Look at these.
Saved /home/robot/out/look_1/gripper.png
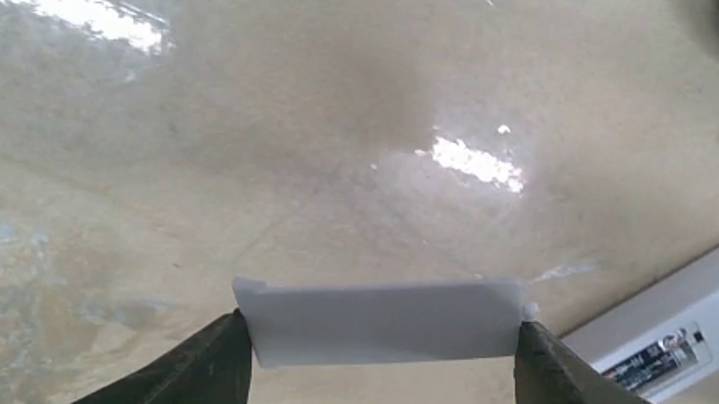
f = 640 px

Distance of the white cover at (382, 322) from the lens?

The distance between the lens and the white cover at (382, 322) is 14.0 centimeters.

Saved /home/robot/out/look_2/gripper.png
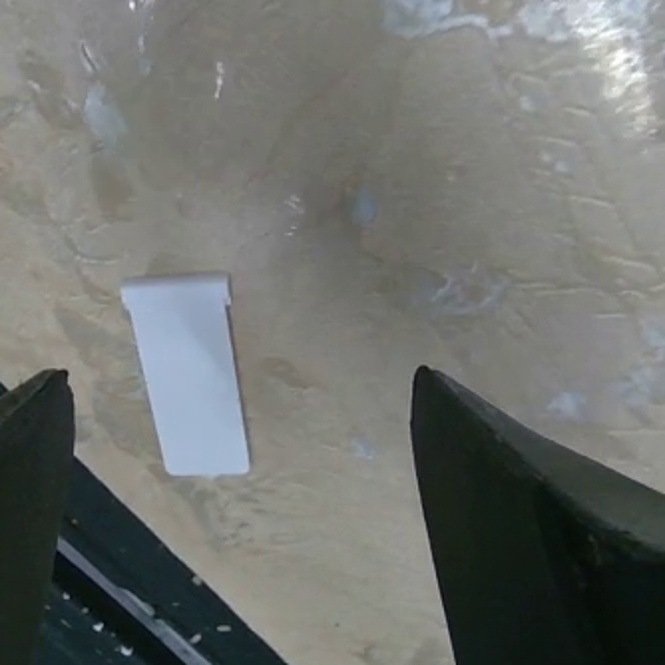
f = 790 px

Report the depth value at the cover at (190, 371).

The cover at (190, 371) sits 20.3 centimeters from the camera.

